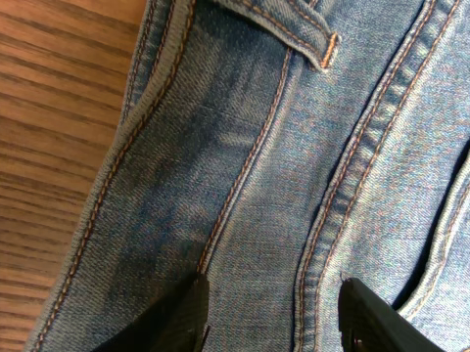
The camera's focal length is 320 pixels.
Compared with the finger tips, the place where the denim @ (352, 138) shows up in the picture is higher.
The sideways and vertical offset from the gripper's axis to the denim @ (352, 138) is 2.9 centimetres to the right and 3.2 centimetres up.
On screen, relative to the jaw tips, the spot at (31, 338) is lower.
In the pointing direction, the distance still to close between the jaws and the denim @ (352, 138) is 4.4 centimetres.
